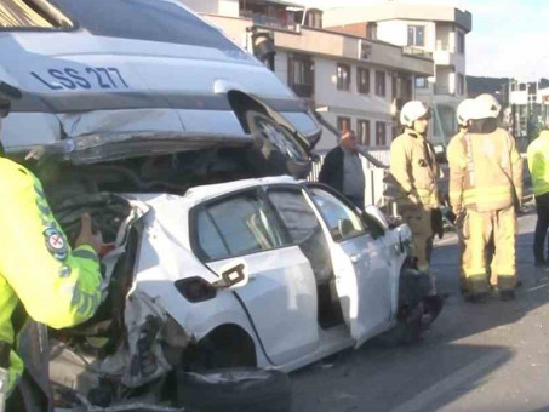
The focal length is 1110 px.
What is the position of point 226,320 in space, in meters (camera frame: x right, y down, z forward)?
(-0.29, 0.68, 6.56)

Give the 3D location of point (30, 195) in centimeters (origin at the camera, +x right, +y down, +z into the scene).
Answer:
(-60, -3, 271)

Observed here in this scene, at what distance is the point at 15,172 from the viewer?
8.97 ft

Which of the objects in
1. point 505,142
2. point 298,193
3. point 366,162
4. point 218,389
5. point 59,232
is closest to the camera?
point 59,232

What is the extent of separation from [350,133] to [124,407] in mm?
6409

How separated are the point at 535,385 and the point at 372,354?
1504 millimetres

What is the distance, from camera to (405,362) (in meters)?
8.02

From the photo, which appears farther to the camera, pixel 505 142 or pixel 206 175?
pixel 505 142

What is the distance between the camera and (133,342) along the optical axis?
20.1ft

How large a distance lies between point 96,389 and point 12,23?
340cm

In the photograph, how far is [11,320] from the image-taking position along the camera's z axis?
283 centimetres

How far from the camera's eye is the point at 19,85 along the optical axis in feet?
25.2

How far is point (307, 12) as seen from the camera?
6192 centimetres

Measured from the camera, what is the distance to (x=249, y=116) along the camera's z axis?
973 cm

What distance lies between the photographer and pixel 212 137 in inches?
304

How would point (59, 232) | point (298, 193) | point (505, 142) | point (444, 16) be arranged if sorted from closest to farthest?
1. point (59, 232)
2. point (298, 193)
3. point (505, 142)
4. point (444, 16)

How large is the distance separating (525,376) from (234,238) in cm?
221

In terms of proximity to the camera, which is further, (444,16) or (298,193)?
(444,16)

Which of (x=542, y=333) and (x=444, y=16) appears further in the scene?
(x=444, y=16)

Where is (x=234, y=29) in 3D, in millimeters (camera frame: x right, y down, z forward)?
(-1532, -6754, 42337)

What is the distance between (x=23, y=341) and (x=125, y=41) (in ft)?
18.2

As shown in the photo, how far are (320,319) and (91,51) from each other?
2882mm

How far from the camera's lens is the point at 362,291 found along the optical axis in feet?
25.7
